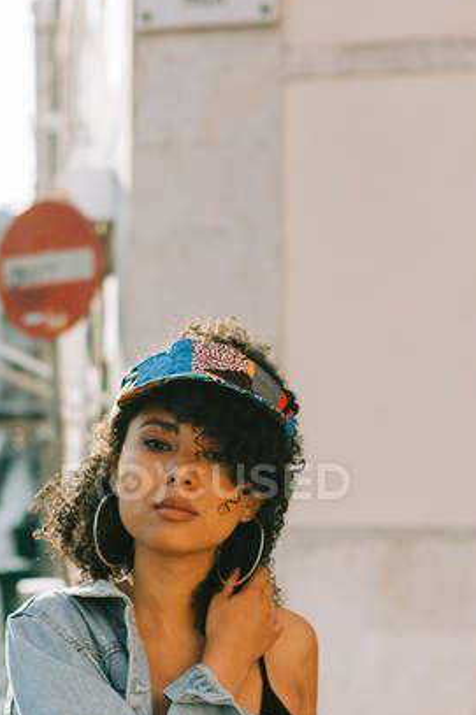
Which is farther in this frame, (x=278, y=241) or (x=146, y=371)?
(x=278, y=241)

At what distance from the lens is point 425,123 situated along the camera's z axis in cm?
665

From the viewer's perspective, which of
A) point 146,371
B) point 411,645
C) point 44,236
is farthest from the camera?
point 44,236

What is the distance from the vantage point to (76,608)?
82.8 inches

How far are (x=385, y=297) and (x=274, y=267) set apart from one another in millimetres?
539

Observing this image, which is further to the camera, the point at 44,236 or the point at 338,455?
the point at 44,236

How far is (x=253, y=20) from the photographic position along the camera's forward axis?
6756mm

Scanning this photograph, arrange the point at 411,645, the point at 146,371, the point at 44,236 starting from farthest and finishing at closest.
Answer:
1. the point at 44,236
2. the point at 411,645
3. the point at 146,371

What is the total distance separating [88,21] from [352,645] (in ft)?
30.2

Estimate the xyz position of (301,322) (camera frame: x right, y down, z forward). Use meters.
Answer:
(0.30, -0.17, 6.68)

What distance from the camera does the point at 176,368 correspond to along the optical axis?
218 cm

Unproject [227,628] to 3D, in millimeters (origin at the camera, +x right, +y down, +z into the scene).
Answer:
(-16, 412, 2148)

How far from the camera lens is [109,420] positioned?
2.31m

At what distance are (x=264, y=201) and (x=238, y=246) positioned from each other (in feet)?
0.82

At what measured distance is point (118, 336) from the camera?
7.74 meters

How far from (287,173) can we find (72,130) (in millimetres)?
13051

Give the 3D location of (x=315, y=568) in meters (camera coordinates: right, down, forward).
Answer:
(0.36, 0.99, 6.64)

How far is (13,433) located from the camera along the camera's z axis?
219 ft

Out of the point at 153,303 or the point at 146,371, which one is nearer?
the point at 146,371

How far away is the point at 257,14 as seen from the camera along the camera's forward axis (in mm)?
6756

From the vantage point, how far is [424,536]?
6.61m

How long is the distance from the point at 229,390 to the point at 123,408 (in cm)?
19

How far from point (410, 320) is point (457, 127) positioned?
0.93m
